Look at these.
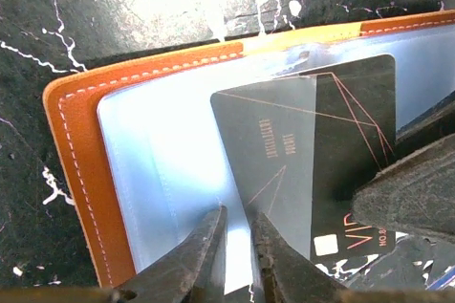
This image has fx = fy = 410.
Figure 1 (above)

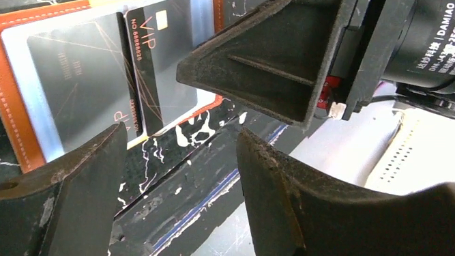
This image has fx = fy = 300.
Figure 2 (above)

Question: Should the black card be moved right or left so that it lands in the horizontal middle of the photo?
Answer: Right

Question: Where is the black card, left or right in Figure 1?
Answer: Right

